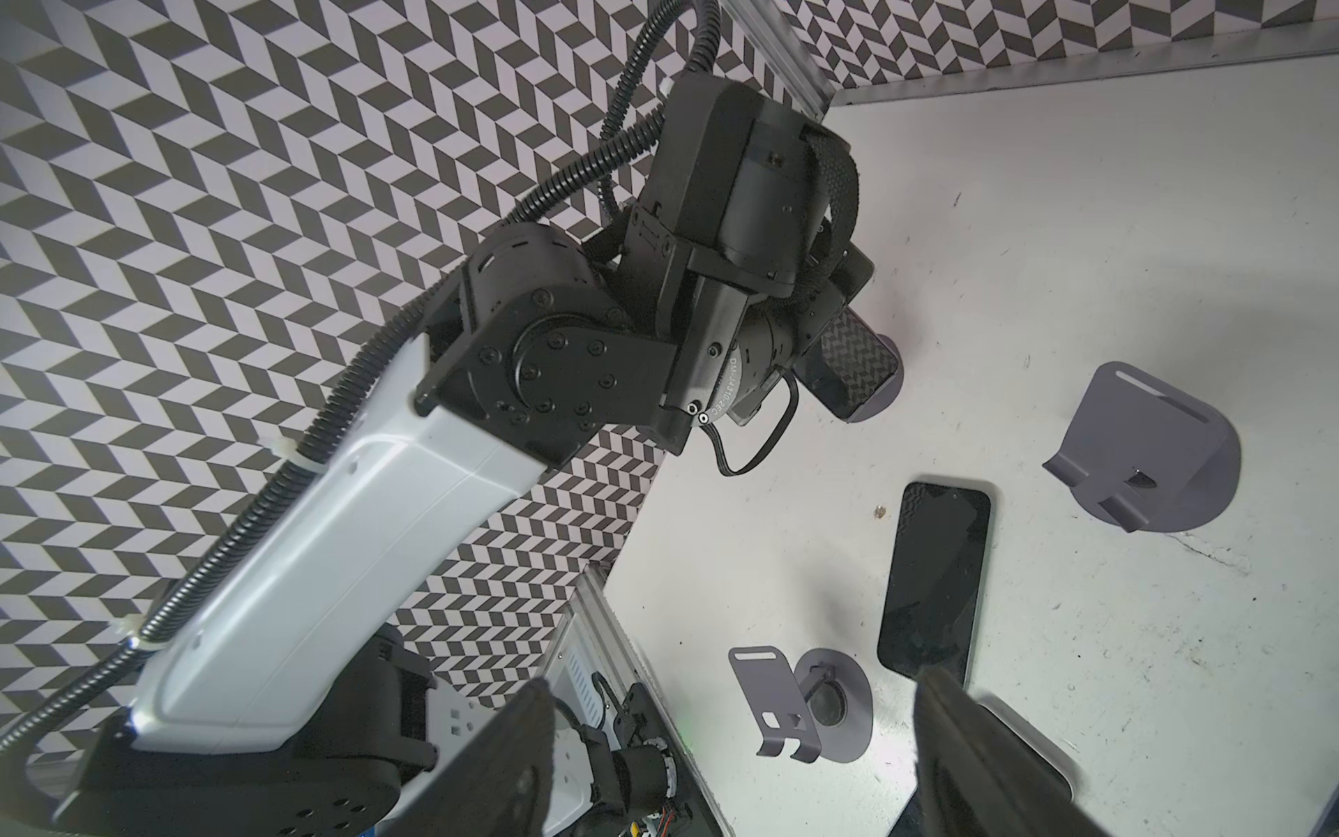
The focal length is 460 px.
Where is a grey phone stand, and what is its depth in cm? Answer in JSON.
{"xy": [1146, 463], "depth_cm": 24.7}
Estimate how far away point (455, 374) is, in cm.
15.9
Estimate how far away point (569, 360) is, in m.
0.166
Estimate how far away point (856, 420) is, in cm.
45.9
